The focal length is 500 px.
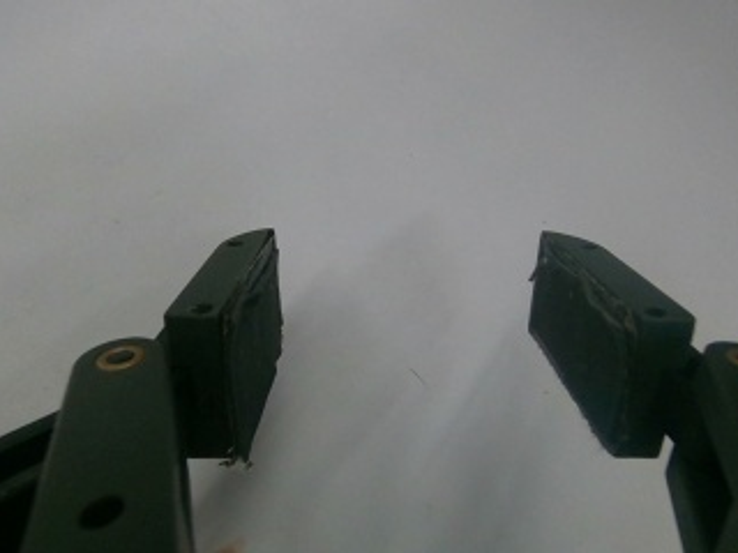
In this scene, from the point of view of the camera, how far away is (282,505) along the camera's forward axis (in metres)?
0.113

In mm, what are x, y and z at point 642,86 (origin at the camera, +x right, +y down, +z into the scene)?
(103, -72, 186)

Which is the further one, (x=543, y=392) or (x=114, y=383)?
(x=543, y=392)

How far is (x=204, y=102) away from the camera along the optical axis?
147 mm

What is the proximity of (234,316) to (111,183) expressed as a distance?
80 mm

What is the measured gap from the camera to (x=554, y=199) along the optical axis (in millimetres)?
159

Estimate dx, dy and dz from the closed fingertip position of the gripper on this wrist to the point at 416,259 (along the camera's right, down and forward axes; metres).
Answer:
(0.007, 0.000, 0.035)

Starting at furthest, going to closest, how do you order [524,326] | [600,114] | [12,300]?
[600,114] → [524,326] → [12,300]

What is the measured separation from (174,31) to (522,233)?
0.124 metres

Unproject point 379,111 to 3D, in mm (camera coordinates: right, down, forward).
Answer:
(3, -52, 158)

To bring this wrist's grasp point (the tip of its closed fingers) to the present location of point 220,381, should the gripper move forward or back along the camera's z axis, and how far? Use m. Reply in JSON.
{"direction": "back", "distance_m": 0.033}

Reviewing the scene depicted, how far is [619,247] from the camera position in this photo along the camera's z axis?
15.7 cm

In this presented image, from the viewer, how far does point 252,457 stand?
115mm

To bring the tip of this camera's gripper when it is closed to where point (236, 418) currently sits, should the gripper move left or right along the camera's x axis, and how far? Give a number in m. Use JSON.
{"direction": "left", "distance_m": 0.027}

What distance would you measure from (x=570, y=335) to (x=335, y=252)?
0.224 feet

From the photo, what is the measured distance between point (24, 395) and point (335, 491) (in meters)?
0.073

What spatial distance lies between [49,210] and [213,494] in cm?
8.2

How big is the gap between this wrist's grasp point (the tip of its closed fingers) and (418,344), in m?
0.035

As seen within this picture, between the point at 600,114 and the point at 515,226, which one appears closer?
the point at 515,226

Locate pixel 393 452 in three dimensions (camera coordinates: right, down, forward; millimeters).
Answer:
(6, 43, 122)

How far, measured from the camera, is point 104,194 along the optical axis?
0.132 metres

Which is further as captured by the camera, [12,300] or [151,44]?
[151,44]

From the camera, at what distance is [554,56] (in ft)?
0.600

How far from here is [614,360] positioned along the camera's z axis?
3.05 inches

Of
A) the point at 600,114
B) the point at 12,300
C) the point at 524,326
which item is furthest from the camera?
the point at 600,114

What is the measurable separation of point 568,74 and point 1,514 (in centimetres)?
19.7

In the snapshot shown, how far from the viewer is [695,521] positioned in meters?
0.062
